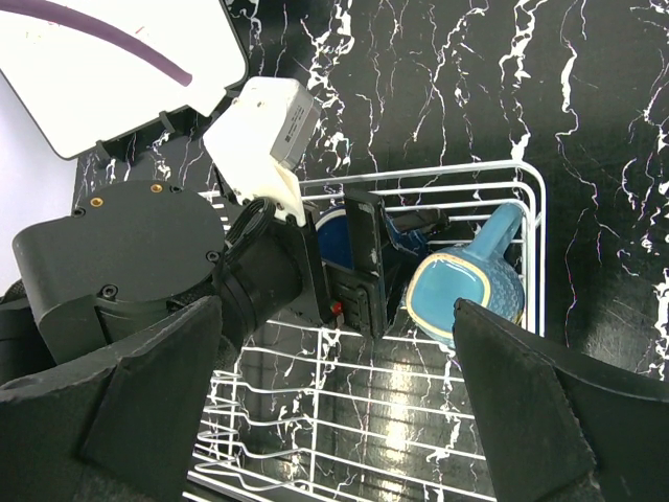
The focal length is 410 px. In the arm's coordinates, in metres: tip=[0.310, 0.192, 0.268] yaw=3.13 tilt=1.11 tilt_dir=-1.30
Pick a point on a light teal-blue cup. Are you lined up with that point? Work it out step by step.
Light teal-blue cup: at (475, 272)
Where the gripper would land if lowered vertically: (438, 314)
Gap right in the image ≈ 0.024 m
Gap up in the image ≈ 0.024 m
Image right, in the arm's axes = (cos(yaw), sin(yaw)) = (cos(3.13), sin(3.13)) = (-1.000, 0.012)
Image up, in the arm's axes = (-sin(yaw), cos(yaw)) = (-0.012, -1.000)
Move = gap right · image right + gap up · image up = 0.024 · (-1.000, 0.012) + 0.024 · (-0.012, -1.000) = (-0.024, -0.024) m
Target = tip + move = (0.310, 0.192) + (-0.024, -0.024) = (0.286, 0.168) m
Length of the move = √((-0.024)² + (-0.024)²) = 0.034 m
Lined up (within 0.02 m)? 0.034 ≥ 0.02, so no
